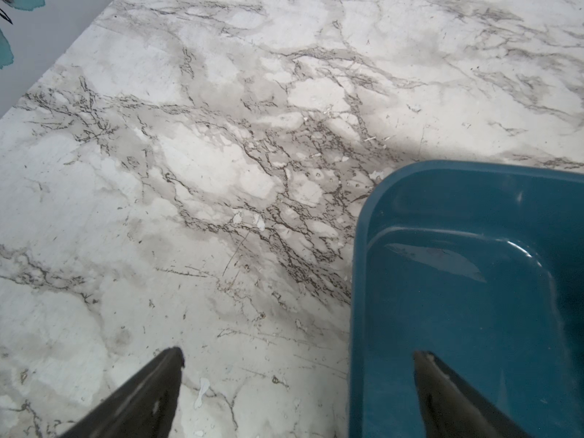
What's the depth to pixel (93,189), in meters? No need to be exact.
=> 0.21 meters
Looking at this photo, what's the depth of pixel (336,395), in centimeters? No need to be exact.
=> 15 centimeters
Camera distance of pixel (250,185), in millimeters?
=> 204 millimeters
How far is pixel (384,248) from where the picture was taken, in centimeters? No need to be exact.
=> 18 centimeters
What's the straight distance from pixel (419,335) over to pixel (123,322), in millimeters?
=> 204 millimeters
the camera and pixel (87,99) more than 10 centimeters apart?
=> Yes
